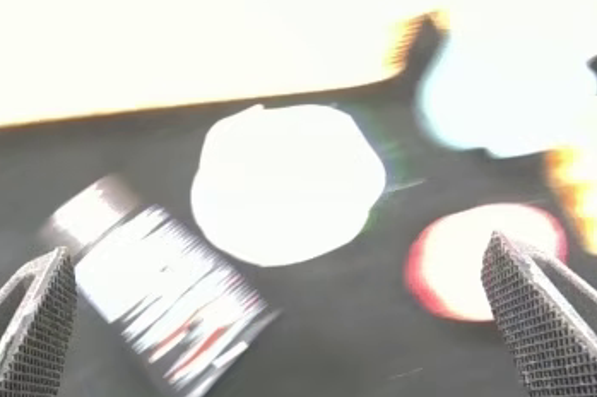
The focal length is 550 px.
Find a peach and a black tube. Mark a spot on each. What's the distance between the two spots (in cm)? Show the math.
Peach: pixel (461, 266), depth ≈ 32.5 cm
Black tube: pixel (163, 296), depth ≈ 33.3 cm
Difference in the image plane ≈ 17.7 cm
Depth difference = 33.3 - 32.5 = 0.8 cm
Total distance = sqrt(difference in the image plane^2 + depth difference^2) = sqrt(17.7^2 + 0.8^2) = 17.7 cm
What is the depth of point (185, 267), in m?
0.346
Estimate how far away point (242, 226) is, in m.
0.367
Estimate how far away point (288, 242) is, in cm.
36.6
